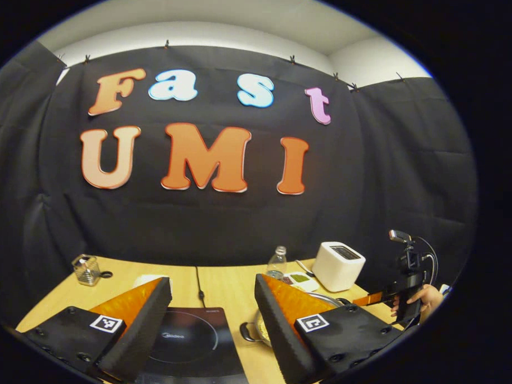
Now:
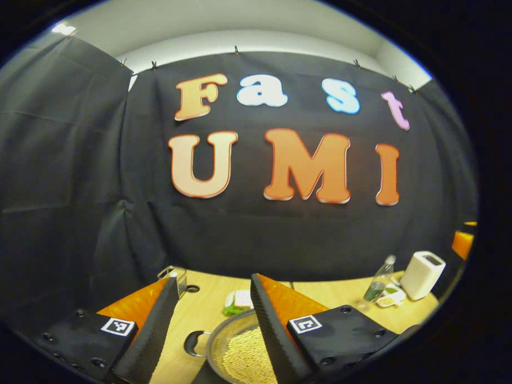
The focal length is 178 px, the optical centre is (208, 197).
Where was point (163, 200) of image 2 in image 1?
[77, 192]
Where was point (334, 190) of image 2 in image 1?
[231, 180]
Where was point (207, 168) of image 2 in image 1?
[112, 160]
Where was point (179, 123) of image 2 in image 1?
[92, 118]
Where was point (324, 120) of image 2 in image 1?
[230, 114]
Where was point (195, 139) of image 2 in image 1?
[103, 133]
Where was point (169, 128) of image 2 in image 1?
[84, 123]
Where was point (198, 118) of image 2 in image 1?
[109, 113]
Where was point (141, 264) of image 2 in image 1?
[64, 255]
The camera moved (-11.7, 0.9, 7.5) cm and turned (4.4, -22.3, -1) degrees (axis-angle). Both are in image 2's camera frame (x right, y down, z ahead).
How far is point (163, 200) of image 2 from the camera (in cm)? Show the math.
Match in image 1: (77, 192)
Lens distortion: too large to triangulate
Estimated depth ≈ 79.1 cm
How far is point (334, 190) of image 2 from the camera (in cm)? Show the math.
Match in image 1: (231, 180)
Lens distortion: too large to triangulate
Estimated depth ≈ 55.0 cm
